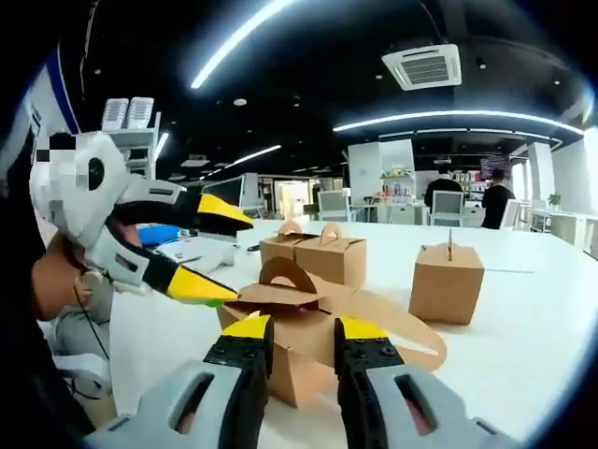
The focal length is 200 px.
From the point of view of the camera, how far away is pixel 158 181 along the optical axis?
0.139m

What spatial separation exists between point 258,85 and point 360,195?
11.536ft

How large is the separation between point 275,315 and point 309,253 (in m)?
0.195

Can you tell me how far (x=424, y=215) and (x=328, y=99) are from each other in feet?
8.252

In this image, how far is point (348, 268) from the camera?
298 mm

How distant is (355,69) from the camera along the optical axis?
6.350ft

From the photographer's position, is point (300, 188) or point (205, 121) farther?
point (300, 188)

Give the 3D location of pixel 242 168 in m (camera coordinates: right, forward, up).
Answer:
(-1.697, 5.153, 1.582)

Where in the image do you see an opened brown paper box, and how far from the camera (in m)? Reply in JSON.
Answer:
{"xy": [302, 313], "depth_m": 0.135}

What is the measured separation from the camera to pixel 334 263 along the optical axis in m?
0.296

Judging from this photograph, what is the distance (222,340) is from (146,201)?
13.0cm

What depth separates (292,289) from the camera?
0.156m

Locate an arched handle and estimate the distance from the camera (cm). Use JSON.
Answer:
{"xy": [285, 272], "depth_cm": 16.3}

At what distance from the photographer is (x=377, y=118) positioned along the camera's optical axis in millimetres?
3293

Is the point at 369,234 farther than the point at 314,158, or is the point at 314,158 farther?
the point at 314,158

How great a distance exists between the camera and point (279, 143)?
469.7cm

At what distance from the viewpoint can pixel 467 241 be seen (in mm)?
520

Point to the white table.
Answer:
(523, 327)

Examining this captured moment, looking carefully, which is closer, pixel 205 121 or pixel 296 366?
pixel 296 366

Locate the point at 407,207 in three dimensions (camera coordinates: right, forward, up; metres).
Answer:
(1.638, 2.779, 0.290)
